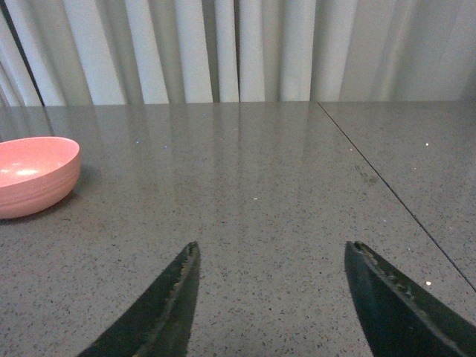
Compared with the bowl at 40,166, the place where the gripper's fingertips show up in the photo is lower.
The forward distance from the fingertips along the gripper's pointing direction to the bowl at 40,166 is 10.6 inches.
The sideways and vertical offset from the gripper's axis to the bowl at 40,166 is 10.6 inches to the left and 4.2 inches down.
